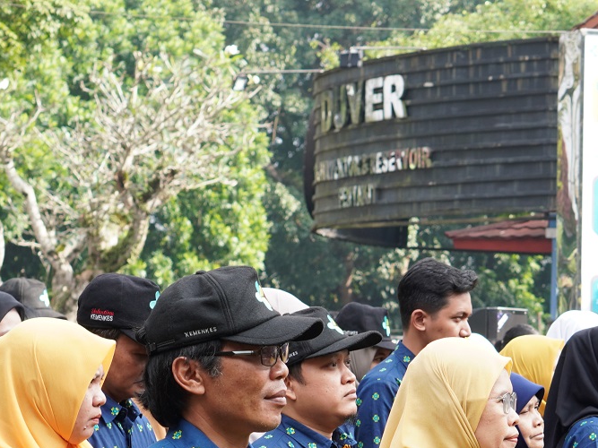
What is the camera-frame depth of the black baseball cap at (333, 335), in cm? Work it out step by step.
Opposite edges: (286, 363), (382, 337)
True size across the line of sight ~ 22.7 cm
Apparent size = sqrt((382 - 286)**2 + (363 - 337)**2) = 99 px
Focal length ~ 3360 px
Depth = focal length * true size / apparent size = 3360 * 22.7 / 99 = 770.4 cm
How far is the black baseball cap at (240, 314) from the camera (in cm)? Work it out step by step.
Opposite edges: (140, 341), (321, 328)
True size across the line of sight ~ 29.7 cm
Apparent size = sqrt((321 - 140)**2 + (341 - 328)**2) = 181 px
Depth = focal length * true size / apparent size = 3360 * 29.7 / 181 = 551.3 cm
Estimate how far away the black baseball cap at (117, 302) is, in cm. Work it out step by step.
Opposite edges: (77, 300), (156, 300)
True size across the line of sight ~ 18.5 cm
Apparent size = 156 - 77 = 79 px
Depth = focal length * true size / apparent size = 3360 * 18.5 / 79 = 786.8 cm
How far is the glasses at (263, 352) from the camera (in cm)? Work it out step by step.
Opposite edges: (217, 354), (288, 346)
True size across the line of sight ~ 11.7 cm
Apparent size = sqrt((288 - 217)**2 + (354 - 346)**2) = 71 px
Depth = focal length * true size / apparent size = 3360 * 11.7 / 71 = 553.7 cm
